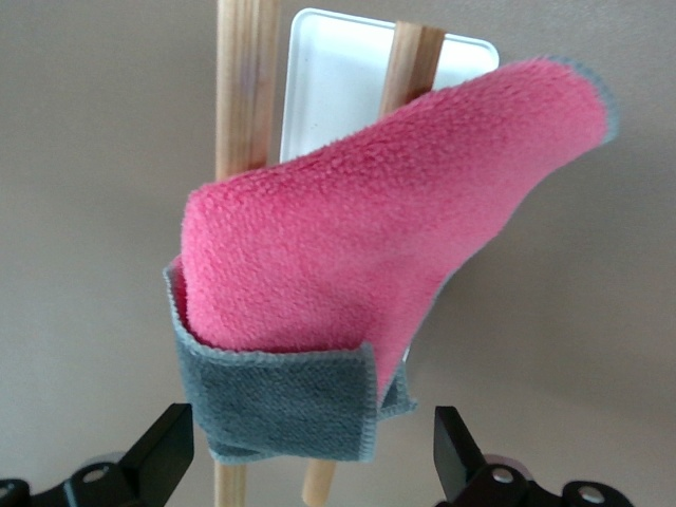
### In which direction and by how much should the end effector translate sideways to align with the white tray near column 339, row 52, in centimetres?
Estimate: 0.9 cm right.

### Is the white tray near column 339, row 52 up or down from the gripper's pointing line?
In the gripper's frame, the vertical direction toward the white tray near column 339, row 52 is up.

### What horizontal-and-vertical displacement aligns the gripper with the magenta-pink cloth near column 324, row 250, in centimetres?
The move is 0.6 cm right and 6.8 cm up.

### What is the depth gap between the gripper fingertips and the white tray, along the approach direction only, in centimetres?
Something like 6.7 cm.

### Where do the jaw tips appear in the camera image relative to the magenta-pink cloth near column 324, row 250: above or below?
In the camera image, the jaw tips are below the magenta-pink cloth near column 324, row 250.

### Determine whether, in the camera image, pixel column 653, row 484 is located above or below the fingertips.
Pixel column 653, row 484 appears below the fingertips in the camera image.

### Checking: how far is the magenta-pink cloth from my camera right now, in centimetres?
Looks like 11.6 cm.

